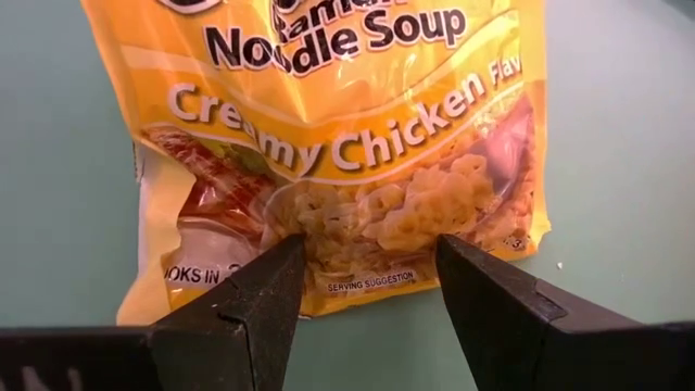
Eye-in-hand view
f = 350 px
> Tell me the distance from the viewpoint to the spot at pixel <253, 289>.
The spot at pixel <253, 289> sits about 7.1 cm away.
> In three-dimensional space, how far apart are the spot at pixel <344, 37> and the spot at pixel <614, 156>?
Roughly 15.3 cm.
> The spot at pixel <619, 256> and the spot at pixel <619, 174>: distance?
About 4.3 cm.
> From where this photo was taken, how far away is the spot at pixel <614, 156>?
Depth: 16.9 cm.
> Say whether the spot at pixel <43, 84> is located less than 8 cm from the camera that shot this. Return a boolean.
False
